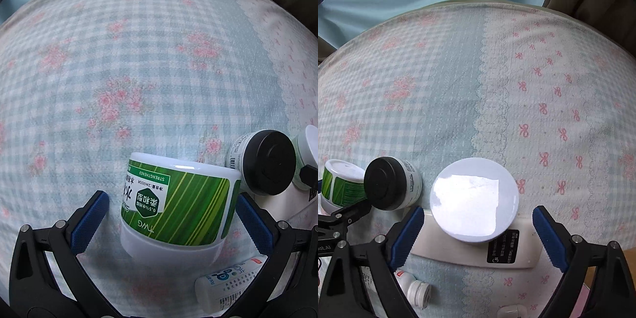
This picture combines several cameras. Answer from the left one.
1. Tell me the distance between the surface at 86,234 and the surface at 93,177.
~48 mm.
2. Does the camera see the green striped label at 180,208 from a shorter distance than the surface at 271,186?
Yes.
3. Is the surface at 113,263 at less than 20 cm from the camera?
Yes.
